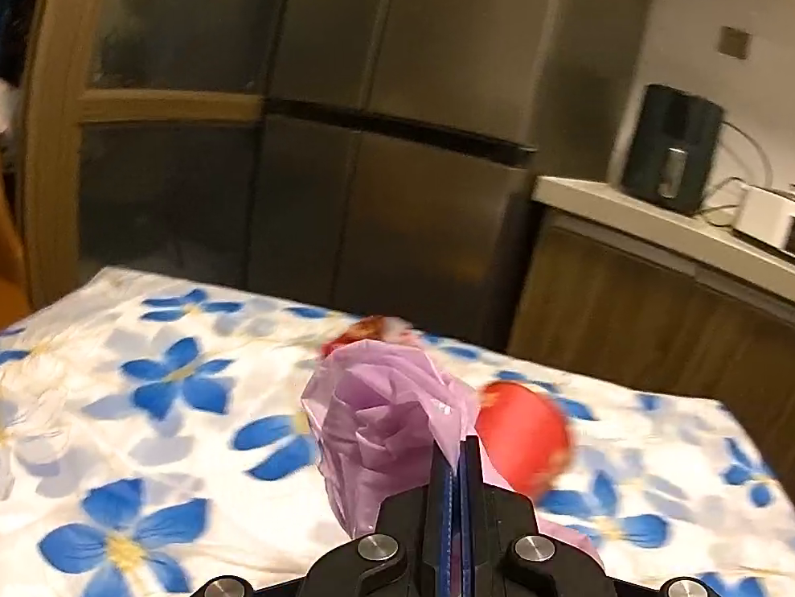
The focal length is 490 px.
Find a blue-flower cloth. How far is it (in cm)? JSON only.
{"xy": [121, 453], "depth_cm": 24.0}
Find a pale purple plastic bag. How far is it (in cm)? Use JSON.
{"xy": [375, 402], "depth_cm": 13.7}
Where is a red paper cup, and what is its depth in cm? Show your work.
Location: (523, 431)
Opposite edges: (484, 387), (559, 475)
Apparent size = √((559 - 484)² + (475 - 387)²) = 116 px
Actual size ≈ 7.3 cm
Distance = focal length × actual size / apparent size = 490 × 7.3 / 116 = 30.8 cm
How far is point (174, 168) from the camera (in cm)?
101.3
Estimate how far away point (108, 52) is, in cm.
72.0
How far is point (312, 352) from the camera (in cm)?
41.6
